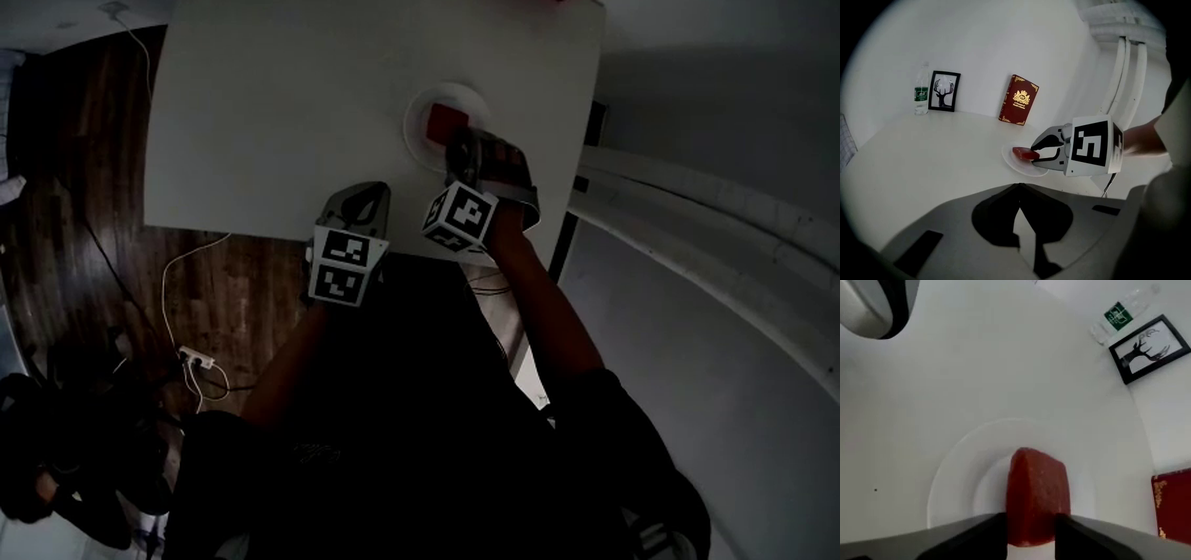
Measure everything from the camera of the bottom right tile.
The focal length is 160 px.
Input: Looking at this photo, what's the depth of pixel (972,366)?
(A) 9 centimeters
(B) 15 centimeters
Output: (B) 15 centimeters
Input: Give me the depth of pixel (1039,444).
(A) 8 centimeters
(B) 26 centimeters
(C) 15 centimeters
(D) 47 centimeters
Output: (C) 15 centimeters
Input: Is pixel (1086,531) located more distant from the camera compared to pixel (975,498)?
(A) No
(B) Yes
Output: (A) No
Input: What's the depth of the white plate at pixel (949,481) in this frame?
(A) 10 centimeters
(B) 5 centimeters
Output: (A) 10 centimeters
